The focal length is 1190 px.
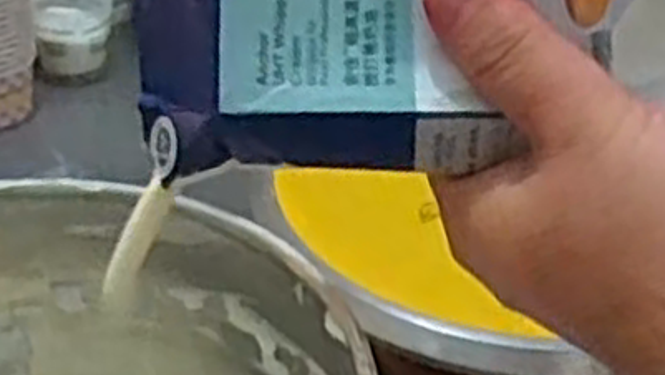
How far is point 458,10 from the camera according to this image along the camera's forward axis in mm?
300

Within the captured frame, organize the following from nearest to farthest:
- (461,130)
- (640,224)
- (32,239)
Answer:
(640,224) < (461,130) < (32,239)

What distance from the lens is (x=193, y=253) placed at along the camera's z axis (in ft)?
1.382

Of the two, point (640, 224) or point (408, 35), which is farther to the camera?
point (408, 35)

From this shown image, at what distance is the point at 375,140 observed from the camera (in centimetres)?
31.2

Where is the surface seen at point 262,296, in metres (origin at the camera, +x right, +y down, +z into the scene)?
(-0.024, 0.037, 0.407)

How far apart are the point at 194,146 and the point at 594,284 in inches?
4.28

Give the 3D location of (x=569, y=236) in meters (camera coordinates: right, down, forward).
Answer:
(0.055, 0.011, 0.281)

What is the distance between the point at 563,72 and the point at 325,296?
0.383 feet

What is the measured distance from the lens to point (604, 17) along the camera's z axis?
1.007 feet

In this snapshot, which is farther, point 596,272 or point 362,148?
point 362,148

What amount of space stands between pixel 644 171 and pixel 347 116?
0.075 meters

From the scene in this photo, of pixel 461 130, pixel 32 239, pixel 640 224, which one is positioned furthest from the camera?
pixel 32 239

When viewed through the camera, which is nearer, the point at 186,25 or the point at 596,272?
the point at 596,272

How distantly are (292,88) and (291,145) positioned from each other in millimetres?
16

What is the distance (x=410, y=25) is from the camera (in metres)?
0.309

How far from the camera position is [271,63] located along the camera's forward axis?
1.006 ft

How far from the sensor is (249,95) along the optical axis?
0.305 metres

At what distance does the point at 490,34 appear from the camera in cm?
29.4

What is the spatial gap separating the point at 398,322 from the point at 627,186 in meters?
0.291

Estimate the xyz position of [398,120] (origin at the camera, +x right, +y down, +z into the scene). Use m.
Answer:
(0.017, -0.017, 0.307)

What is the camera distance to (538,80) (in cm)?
28.9

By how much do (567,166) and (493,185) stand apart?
2.6 cm
